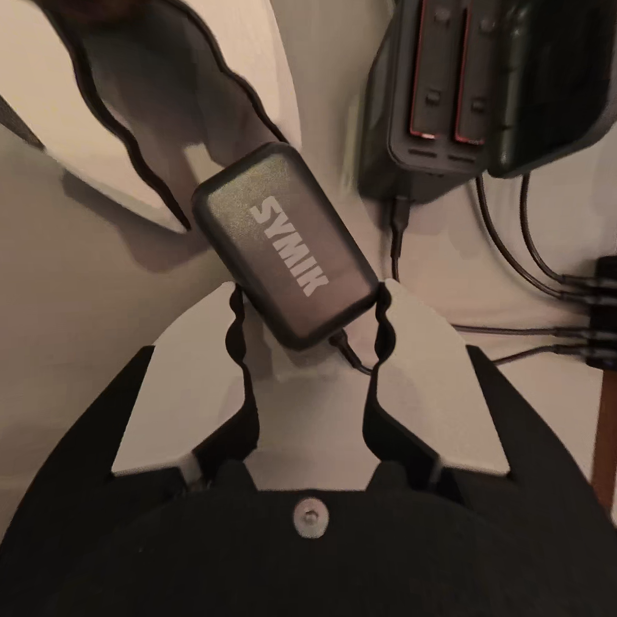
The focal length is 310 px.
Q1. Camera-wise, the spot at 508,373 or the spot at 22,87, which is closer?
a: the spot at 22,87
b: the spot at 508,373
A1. a: the spot at 22,87

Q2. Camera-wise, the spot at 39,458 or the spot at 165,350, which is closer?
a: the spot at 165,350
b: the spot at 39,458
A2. a: the spot at 165,350

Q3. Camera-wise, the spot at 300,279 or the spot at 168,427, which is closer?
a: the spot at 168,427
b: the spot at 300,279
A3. a: the spot at 168,427

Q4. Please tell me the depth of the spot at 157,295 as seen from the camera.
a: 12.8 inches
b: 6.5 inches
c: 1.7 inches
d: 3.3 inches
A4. b: 6.5 inches

